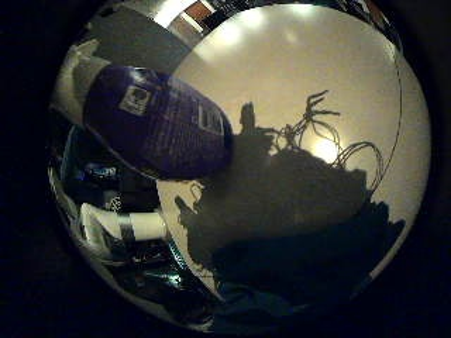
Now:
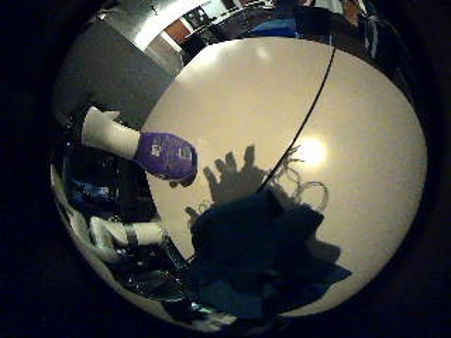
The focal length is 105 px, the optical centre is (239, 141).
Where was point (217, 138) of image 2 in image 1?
[281, 98]
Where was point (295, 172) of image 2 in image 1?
moved
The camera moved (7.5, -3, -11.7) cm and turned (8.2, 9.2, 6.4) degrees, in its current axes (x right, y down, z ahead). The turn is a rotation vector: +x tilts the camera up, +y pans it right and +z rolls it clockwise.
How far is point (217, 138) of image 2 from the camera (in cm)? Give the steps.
Same point in image 1: (281, 98)
Lens distortion: small
Corrected for the turn = (281, 98) rotated by (-8.2, -9.2, -6.4) degrees = (257, 113)
Parallax in x = 257 - 217 = 40 px
Pixels from centre = 257 - 239 = 18 px
Depth = (focal length * move right - pixels from centre * move ahead) / parallax = (105 * 7.5 - 18 * (-11.7)) / 40 = (787.5 - (-210.6)) / 40 = 998.1 / 40 = 25.0 cm
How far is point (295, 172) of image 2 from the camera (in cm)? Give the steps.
Same point in image 1: it moved, so can't triangulate
Estimated depth ≈ 16.3 cm
